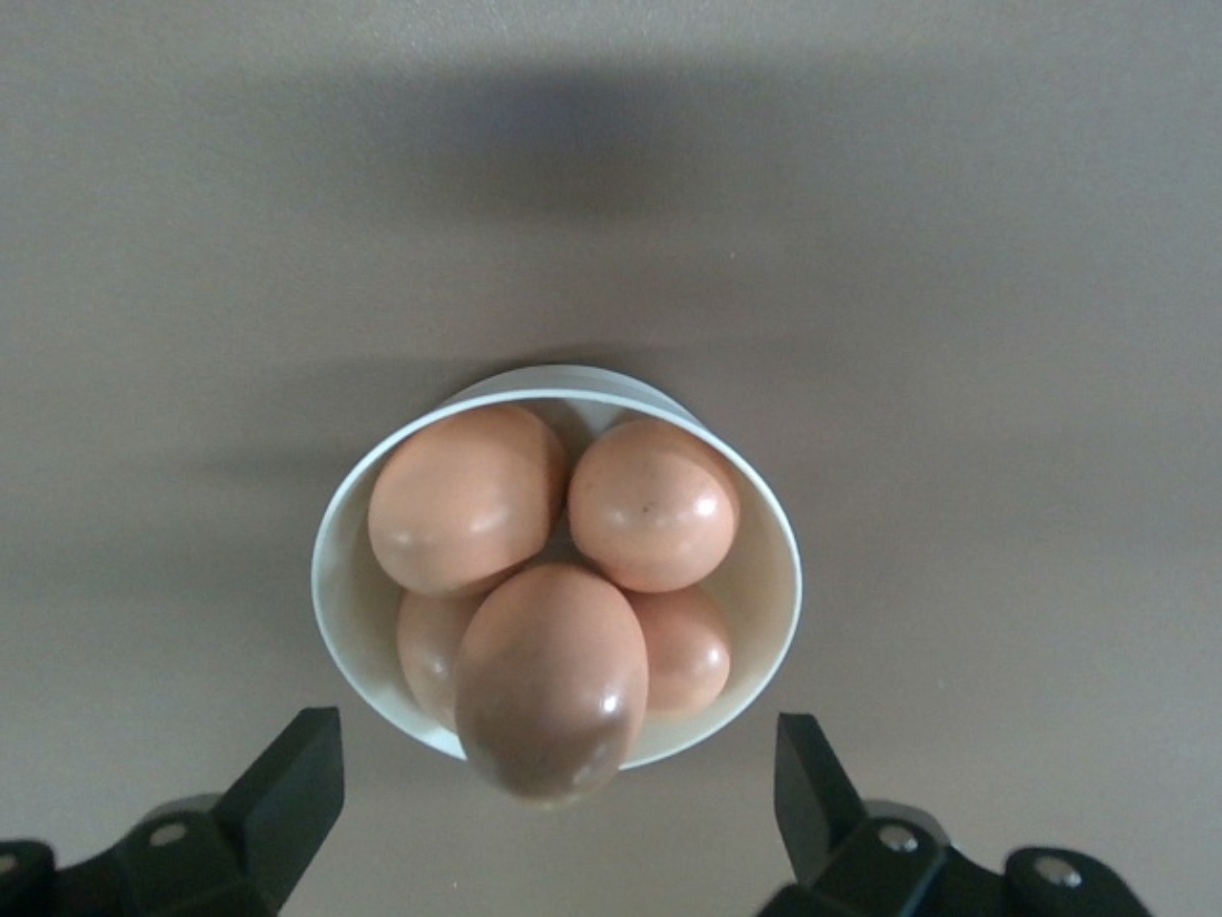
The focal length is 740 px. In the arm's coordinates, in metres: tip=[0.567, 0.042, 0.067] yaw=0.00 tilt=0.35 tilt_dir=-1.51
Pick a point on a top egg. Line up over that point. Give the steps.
Top egg: pixel (550, 677)
Going straight down, the gripper lands at: (567, 730)
Gap right in the picture ≈ -0.003 m
Gap up in the picture ≈ 0.018 m
Picture right, in the arm's axes = (cos(yaw), sin(yaw)) = (cos(0.00), sin(0.00)) = (1.000, 0.000)
Picture up, in the arm's axes = (-sin(yaw), cos(yaw)) = (0.000, 1.000)
Move = gap right × picture right + gap up × picture up = -0.003 × (1.000, 0.000) + 0.018 × (0.000, 1.000) = (-0.003, 0.018) m
Goal = tip + move = (0.567, 0.042) + (-0.003, 0.018) = (0.564, 0.060) m
Distance to move = √((-0.003)² + 0.018²) = 0.018 m
Lined up to begin with (within 0.02 m)? 0.018 < 0.02, so yes
